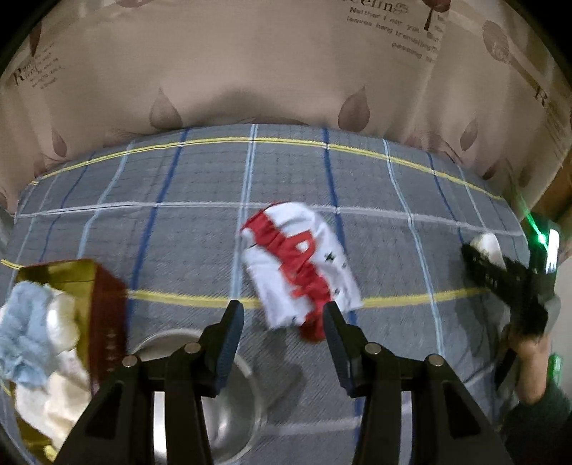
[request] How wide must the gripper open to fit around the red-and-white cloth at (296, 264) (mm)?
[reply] 80
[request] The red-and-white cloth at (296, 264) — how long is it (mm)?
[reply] 114
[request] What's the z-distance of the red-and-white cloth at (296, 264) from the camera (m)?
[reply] 0.179
